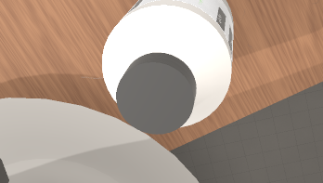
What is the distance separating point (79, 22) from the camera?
0.326m

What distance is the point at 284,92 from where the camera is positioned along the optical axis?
0.323 metres

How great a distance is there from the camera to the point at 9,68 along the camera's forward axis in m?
0.343

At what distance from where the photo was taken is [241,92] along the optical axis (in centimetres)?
32.7

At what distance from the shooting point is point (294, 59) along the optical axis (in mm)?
315

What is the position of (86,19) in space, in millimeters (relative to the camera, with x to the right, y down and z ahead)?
(-43, -42, 325)

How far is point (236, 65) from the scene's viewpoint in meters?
0.322

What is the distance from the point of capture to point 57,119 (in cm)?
33.0

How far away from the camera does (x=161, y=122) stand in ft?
0.691

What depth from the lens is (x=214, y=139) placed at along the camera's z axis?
0.344 m
